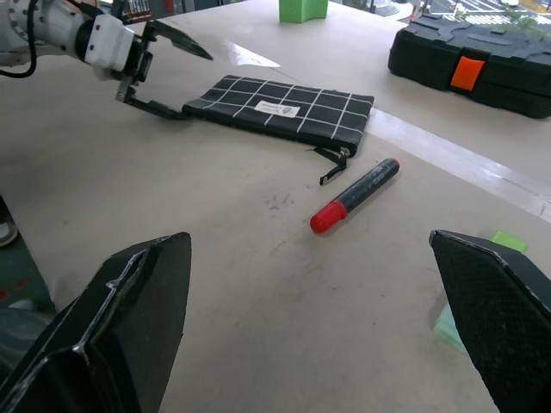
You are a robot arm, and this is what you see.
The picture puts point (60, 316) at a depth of 6.2 centimeters.
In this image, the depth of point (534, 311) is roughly 6.2 centimeters.
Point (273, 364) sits 20.0 centimeters from the camera.
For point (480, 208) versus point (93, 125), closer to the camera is point (480, 208).
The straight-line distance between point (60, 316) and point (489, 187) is 34.0 centimeters.
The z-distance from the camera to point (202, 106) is 39.3 centimeters.
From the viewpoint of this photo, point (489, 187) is 30.5 centimeters away.
